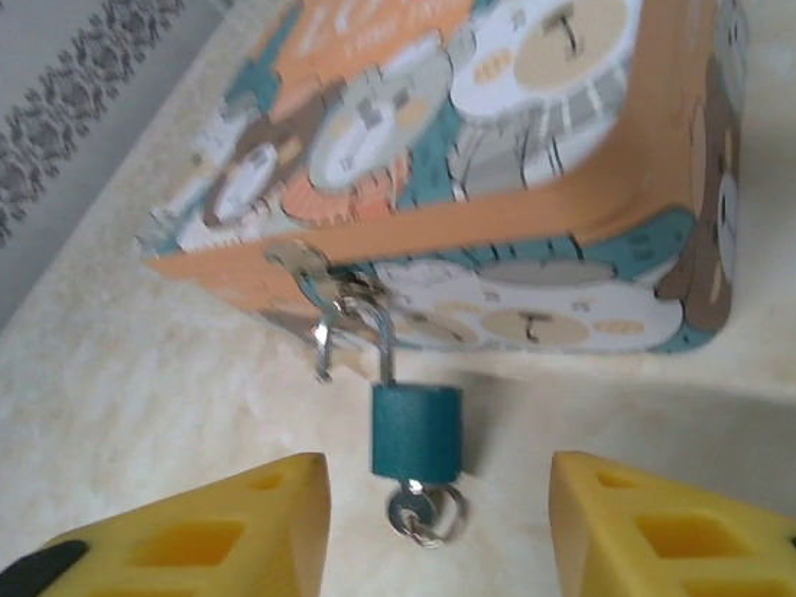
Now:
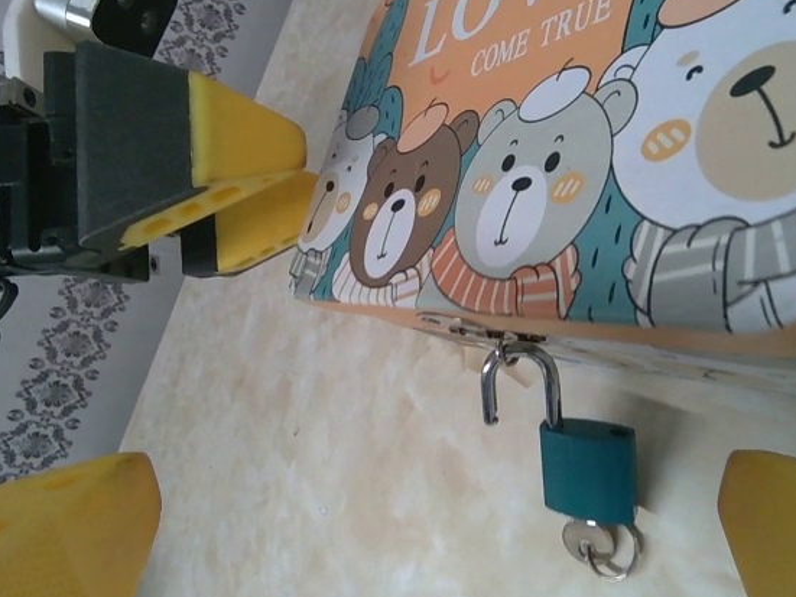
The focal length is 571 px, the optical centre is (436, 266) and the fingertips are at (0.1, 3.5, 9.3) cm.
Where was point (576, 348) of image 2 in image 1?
[415, 313]
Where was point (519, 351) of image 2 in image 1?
[358, 300]
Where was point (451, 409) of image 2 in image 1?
[290, 410]
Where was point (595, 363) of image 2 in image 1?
[435, 343]
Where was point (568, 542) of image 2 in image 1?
[392, 516]
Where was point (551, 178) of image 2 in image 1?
[398, 110]
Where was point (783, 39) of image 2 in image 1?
out of view
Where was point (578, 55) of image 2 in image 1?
[435, 26]
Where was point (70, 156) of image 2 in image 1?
out of view
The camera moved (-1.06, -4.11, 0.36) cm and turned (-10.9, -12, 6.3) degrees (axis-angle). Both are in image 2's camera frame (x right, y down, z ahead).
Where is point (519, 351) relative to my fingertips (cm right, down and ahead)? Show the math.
In image 1: (358, 300)
Lens distortion: small
Corrected for the turn = (358, 300) rotated by (10.9, 12, -6.3) degrees = (476, 193)
Disparity in y = 193 − 351 = -158 px
Pixels from centre = 193 − 266 = -73 px
Depth = (focal length × move down − pixels from centre × move ahead) ÷ disparity = (571 × (-4.11) − (-73) × 0.36) ÷ (-158) = (-2346.81 − (-26.28)) ÷ (-158) = -2320.53 ÷ (-158) = 14.7 cm
Right of the camera = (x − centre x) × depth ÷ focal length = (519 − 436) × 14.7 ÷ 571 = 2.1 cm
Down from the camera = (y − centre y) × depth ÷ focal length = (351 − 266) × 14.7 ÷ 571 = 2.2 cm
Offset = (right, down, depth) − fingertips = (2.1, 2.2, 14.7) − (0.1, 3.5, 9.3) = (2.0, -1.3, 5.4) cm
Is that point where the fingertips would close? no
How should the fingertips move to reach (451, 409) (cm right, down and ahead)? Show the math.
In image 1: (290, 410)
Lens distortion: small
Corrected for the turn = (290, 410) rotated by (10.9, 12, -6.3) degrees = (425, 304)
Disparity in y = 304 − 409 = -105 px
Pixels from centre = 304 − 266 = 38 px
Depth = (focal length × move down − pixels from centre × move ahead) ÷ disparity = (571 × (-4.11) − 38 × 0.36) ÷ (-105) = (-2346.81 − 13.68) ÷ (-105) = -2360.49 ÷ (-105) = 22.5 cm
Right of the camera = (x − centre x) × depth ÷ focal length = (451 − 436) × 22.5 ÷ 571 = 0.6 cm
Down from the camera = (y − centre y) × depth ÷ focal length = (409 − 266) × 22.5 ÷ 571 = 5.6 cm
Offset = (right, down, depth) − fingertips = (0.6, 5.6, 22.5) − (0.1, 3.5, 9.3) = (0.5, 2.1, 13.2) cm
Is that point where the fingertips would close? no
